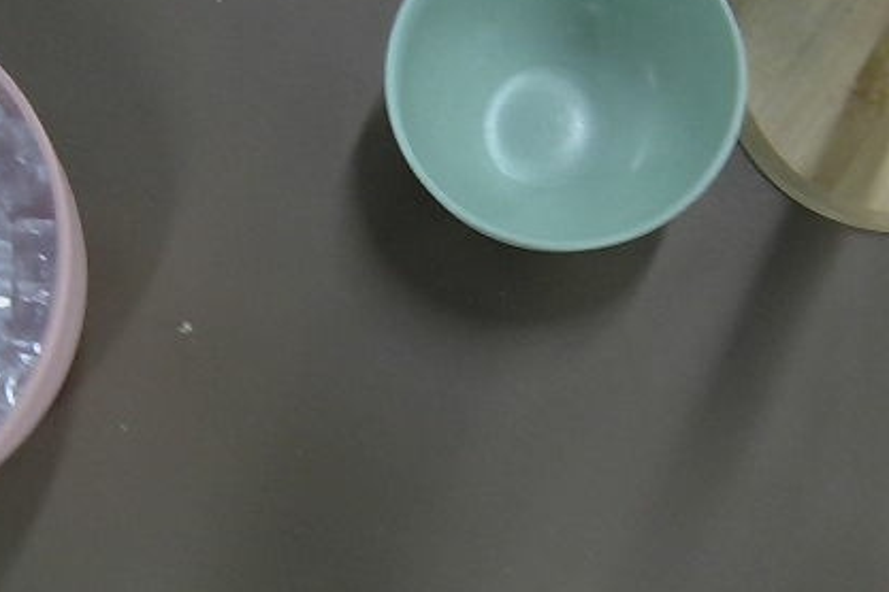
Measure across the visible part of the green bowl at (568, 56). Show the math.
Real span ≈ 13.3 cm
Edges: (386, 78), (745, 78)
Apparent span = 745 − 386 = 359 px
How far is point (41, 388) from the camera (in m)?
0.346
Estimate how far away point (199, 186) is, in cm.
42.3
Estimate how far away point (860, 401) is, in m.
0.407
